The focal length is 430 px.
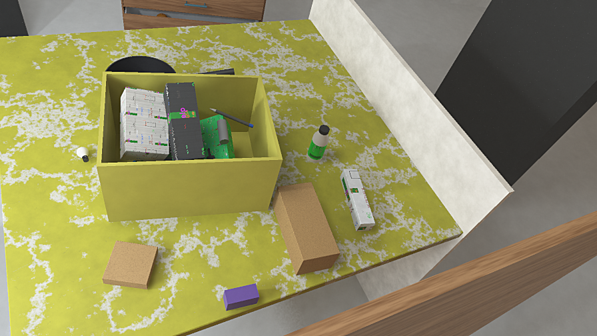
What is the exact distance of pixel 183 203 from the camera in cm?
105.5

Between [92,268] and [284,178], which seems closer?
[92,268]

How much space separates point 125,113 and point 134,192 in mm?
183

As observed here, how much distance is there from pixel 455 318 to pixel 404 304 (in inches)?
13.67

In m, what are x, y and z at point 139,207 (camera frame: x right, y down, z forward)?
(-0.382, 0.095, 1.029)

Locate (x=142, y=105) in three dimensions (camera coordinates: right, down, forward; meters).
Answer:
(-0.367, -0.146, 1.005)

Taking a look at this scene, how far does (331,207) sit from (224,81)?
1.512 feet

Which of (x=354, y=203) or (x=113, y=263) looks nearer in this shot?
(x=113, y=263)

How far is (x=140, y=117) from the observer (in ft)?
3.26

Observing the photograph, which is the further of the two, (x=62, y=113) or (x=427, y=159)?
(x=427, y=159)

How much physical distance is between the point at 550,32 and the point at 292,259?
1.43m

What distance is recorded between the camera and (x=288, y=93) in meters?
1.50

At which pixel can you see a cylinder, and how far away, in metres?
(222, 131), 1.084 metres

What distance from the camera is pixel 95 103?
1.28 m

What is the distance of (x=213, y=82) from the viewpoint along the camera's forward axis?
1.15 meters

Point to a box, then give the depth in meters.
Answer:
(143, 126), 0.990 meters

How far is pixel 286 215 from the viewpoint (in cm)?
108.1

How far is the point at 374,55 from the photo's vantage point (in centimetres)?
148.4

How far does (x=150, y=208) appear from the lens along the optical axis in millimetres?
1041
